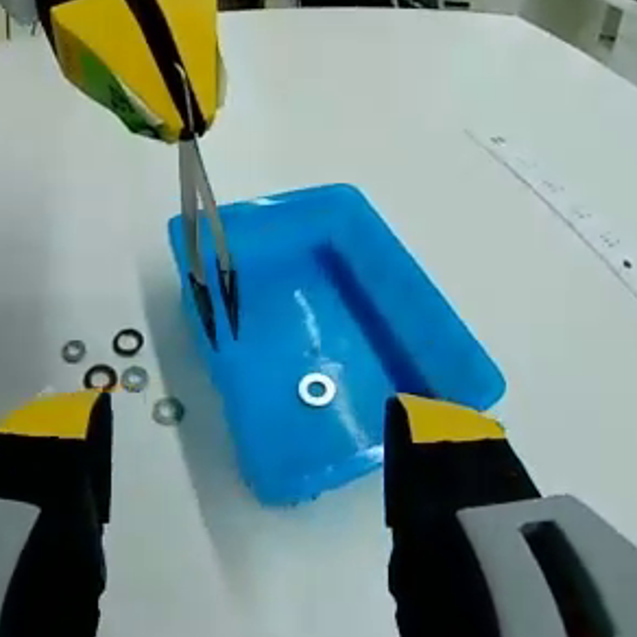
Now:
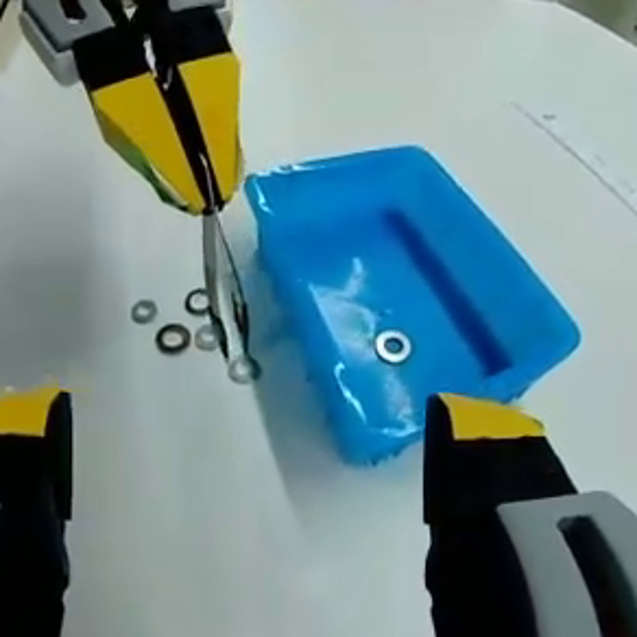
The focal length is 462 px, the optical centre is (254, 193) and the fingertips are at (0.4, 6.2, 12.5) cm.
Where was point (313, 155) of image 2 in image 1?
[248, 195]
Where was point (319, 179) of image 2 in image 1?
[254, 219]
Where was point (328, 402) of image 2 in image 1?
[248, 445]
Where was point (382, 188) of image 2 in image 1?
[314, 229]
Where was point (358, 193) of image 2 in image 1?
[291, 233]
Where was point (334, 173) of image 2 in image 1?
[269, 212]
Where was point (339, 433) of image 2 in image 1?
[258, 476]
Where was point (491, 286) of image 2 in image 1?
[419, 330]
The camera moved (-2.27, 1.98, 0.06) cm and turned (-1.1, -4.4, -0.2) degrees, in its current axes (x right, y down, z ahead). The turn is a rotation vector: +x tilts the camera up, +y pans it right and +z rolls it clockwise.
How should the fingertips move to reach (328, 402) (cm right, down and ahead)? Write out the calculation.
Match in image 1: (248, 445)
Lens distortion: too large to triangulate
Depth ~ 19.3 cm
Right of the camera ~ 3.4 cm
Down from the camera ~ 9.5 cm
From the fingertips = (right, down, depth) - fingertips = (3.4, 9.5, 19.3) - (0.4, 6.2, 12.5) = (3.0, 3.3, 6.8) cm
Between the fingers? no
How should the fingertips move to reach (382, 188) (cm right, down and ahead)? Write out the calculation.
Match in image 1: (314, 229)
Lens distortion: too large to triangulate
Depth ~ 29.8 cm
Right of the camera ~ 8.5 cm
Down from the camera ~ -0.3 cm
From the fingertips = (right, down, depth) - fingertips = (8.5, -0.3, 29.8) - (0.4, 6.2, 12.5) = (8.1, -6.5, 17.3) cm
Between the fingers? no
